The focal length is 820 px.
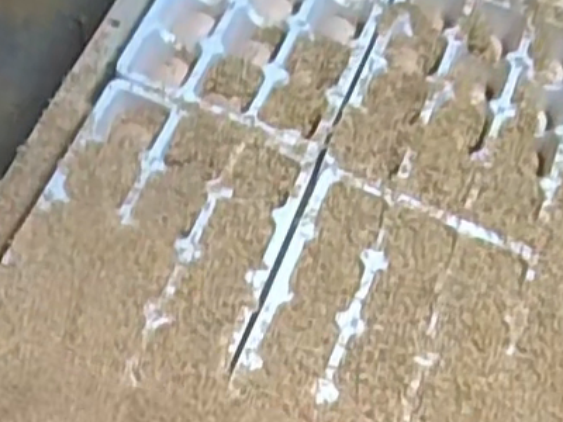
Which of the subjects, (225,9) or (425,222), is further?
(225,9)

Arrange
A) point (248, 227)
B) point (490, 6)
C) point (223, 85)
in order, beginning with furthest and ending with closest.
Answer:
point (490, 6) → point (223, 85) → point (248, 227)

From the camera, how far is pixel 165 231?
2.039 ft

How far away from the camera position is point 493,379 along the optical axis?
0.604 metres

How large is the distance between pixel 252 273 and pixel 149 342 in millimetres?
95

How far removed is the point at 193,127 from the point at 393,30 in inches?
8.24

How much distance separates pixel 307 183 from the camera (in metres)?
0.665

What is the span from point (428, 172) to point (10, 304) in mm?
345

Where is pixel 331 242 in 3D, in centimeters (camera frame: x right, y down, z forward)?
(3.6, 2.5, 63.8)

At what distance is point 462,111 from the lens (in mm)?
742

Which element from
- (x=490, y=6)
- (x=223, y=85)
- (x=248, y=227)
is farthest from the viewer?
(x=490, y=6)

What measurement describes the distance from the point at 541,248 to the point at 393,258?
0.119 m

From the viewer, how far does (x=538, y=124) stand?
0.749m

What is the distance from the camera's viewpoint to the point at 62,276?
580 millimetres

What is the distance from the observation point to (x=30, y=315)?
0.559 meters

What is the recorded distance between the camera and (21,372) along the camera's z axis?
530 mm

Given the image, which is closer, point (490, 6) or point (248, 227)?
point (248, 227)

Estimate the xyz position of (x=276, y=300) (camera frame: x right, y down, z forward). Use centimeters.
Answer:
(-0.5, 6.7, 60.6)

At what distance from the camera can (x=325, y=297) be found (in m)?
0.614

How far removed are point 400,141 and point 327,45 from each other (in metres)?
0.110

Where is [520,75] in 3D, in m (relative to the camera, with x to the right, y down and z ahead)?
(0.201, -0.114, 0.752)
